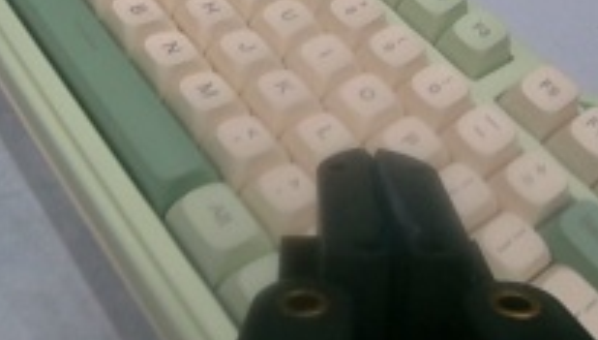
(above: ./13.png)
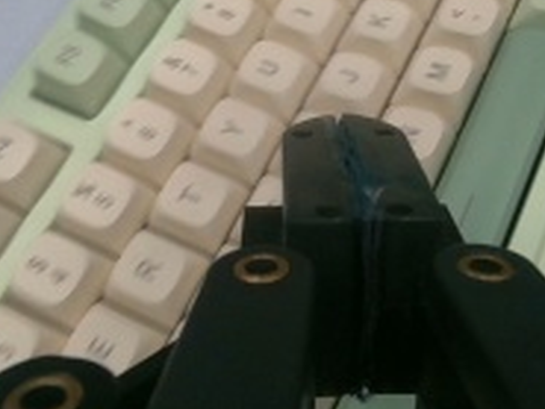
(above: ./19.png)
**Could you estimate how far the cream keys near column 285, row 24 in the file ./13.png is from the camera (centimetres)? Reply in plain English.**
The depth is 19.3 centimetres.

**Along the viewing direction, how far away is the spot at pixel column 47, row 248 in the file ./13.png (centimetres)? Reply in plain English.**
16.9 centimetres from the camera.

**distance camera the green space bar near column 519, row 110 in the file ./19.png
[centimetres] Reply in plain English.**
Estimated at 14.3 centimetres.

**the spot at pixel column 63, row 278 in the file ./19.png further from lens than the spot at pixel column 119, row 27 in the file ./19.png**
Nope

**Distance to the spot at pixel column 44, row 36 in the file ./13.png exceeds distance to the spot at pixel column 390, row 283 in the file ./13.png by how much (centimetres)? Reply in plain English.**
I'd say 10.3 centimetres.

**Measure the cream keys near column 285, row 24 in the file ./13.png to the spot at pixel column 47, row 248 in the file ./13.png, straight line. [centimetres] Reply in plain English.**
The distance is about 9.3 centimetres.

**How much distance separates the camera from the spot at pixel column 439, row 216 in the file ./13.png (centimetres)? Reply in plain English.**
It's roughly 8.7 centimetres from the lens.

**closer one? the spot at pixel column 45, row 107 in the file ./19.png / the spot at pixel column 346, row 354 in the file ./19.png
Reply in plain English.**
That's the spot at pixel column 346, row 354 in the file ./19.png.

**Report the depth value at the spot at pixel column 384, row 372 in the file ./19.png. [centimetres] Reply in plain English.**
8.7 centimetres, roughly.

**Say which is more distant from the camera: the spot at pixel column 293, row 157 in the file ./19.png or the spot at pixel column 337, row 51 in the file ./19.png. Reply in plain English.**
My answer is the spot at pixel column 337, row 51 in the file ./19.png.

